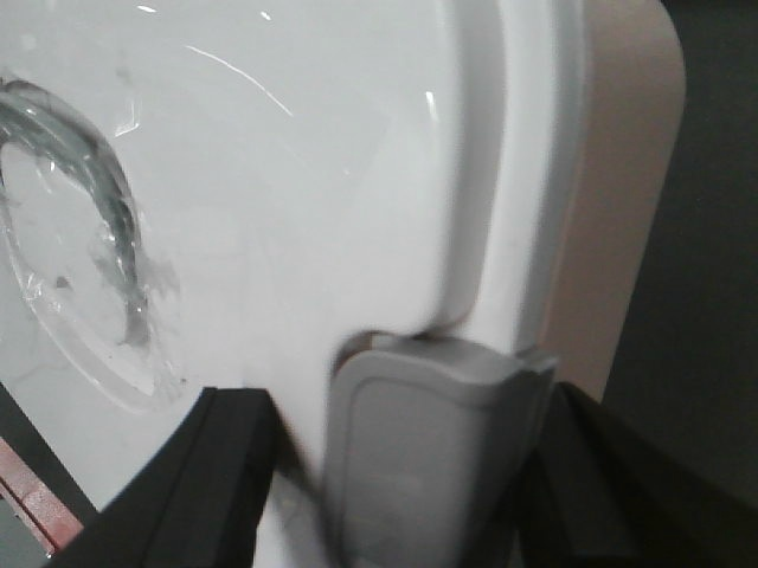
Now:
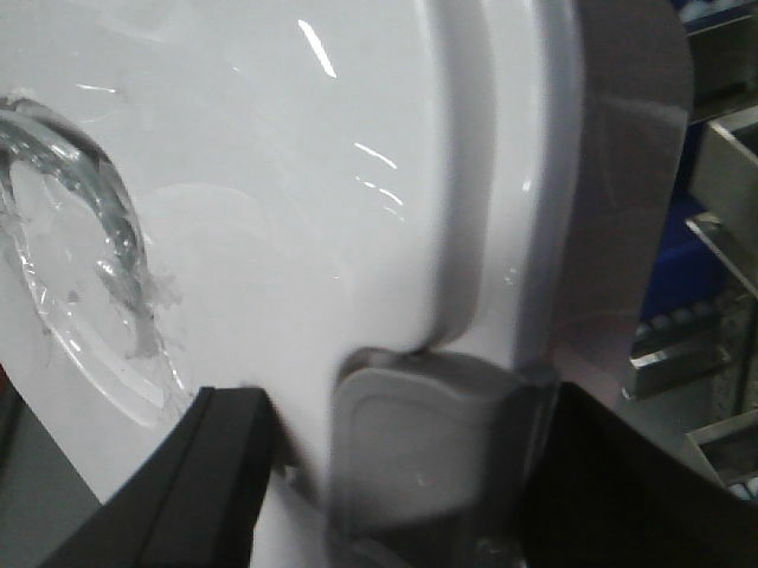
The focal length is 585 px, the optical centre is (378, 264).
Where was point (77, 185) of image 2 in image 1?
[72, 167]
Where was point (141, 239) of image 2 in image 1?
[138, 224]
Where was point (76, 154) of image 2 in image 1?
[73, 137]
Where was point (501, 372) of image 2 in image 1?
[501, 356]
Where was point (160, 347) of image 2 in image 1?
[152, 332]
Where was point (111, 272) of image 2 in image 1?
[105, 257]
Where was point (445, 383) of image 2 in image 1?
[444, 369]
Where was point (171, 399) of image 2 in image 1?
[161, 386]
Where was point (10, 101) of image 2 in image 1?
[4, 81]
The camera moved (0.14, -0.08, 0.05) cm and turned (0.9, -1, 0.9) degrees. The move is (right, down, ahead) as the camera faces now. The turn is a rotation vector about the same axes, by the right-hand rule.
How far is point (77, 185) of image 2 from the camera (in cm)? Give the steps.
Match in image 1: (72, 167)
Lens distortion: small
With the camera's turn undone = (72, 167) rotated by (-0.9, 1, -0.9) degrees = (84, 182)
Parallax in x = 84 - 77 = 7 px, too small to triangulate
Depth ≈ 14.0 cm
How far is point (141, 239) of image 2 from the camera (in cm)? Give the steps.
Match in image 1: (138, 224)
Lens distortion: small
With the camera's turn undone = (138, 224) rotated by (-0.9, 1, -0.9) degrees = (150, 237)
Parallax in x = 150 - 141 = 9 px, too small to triangulate
Depth ≈ 13.3 cm
